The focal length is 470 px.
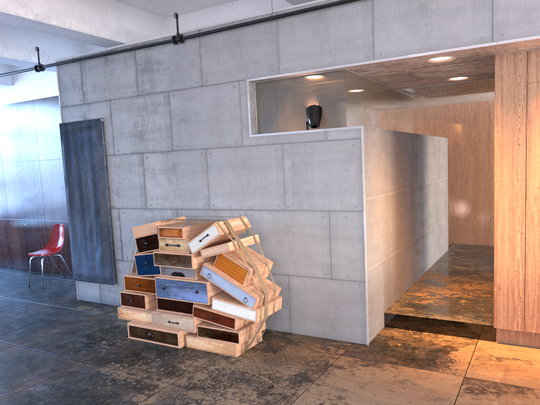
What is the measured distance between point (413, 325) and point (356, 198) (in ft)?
5.07

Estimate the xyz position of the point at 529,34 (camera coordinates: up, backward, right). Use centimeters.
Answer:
(140, -367, 188)

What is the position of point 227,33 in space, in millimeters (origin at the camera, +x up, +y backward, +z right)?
(1922, -5008, -670)

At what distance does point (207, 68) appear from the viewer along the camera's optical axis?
204 inches

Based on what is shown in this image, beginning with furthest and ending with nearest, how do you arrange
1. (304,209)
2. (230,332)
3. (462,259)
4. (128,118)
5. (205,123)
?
(462,259) > (128,118) > (205,123) > (304,209) > (230,332)

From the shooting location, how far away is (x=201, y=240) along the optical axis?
14.7ft

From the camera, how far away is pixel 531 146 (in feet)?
13.7

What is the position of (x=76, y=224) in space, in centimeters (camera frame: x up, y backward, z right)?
(-17, -651, -297)

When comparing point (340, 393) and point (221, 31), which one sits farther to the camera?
point (221, 31)

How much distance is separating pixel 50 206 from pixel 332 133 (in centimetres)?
616

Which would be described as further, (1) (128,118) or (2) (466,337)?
(1) (128,118)

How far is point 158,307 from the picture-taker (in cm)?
499

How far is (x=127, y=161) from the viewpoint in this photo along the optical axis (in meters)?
5.94

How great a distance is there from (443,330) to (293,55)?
3178mm

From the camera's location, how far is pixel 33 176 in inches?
338

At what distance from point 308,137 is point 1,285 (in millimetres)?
6235

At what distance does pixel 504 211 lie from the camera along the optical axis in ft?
14.2

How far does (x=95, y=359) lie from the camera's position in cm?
455

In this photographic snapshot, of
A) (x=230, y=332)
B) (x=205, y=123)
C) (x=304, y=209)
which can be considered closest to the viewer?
(x=230, y=332)

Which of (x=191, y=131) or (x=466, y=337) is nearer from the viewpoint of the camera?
(x=466, y=337)

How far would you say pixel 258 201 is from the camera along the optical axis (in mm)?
5057

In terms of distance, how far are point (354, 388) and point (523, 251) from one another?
203cm

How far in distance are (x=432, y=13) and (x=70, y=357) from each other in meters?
4.67
